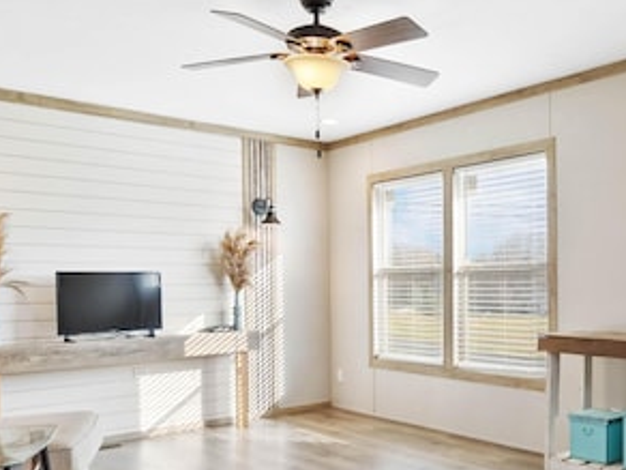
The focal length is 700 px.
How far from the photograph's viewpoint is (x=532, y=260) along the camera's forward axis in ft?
15.8

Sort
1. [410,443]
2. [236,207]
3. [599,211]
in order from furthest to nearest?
[236,207] → [410,443] → [599,211]

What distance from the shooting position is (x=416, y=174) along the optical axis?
578 centimetres

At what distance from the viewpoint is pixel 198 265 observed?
19.9ft

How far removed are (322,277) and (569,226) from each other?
9.17 feet

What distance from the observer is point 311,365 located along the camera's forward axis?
21.8 ft

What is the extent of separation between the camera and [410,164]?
19.2 feet

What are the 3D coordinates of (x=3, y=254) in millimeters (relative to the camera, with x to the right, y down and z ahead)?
(-2071, 161, 5225)

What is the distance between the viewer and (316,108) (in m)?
5.57

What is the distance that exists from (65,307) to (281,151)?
239cm

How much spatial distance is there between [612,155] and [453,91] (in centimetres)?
126

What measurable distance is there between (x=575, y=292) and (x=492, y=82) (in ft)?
5.02

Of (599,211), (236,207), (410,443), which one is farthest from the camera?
(236,207)

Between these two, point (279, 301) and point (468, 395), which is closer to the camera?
point (468, 395)

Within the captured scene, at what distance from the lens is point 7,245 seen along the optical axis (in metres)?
5.30

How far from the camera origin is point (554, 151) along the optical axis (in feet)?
15.2

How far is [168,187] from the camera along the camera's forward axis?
5.98 m

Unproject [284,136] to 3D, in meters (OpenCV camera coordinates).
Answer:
(-0.22, -0.86, 6.57)

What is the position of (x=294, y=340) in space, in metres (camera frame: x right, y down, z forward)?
(-0.15, 0.98, 6.55)

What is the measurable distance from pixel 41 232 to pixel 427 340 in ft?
9.79

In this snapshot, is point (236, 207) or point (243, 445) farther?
point (236, 207)

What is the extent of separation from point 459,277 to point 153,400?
2616 millimetres

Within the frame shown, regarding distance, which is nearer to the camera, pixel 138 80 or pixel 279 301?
pixel 138 80
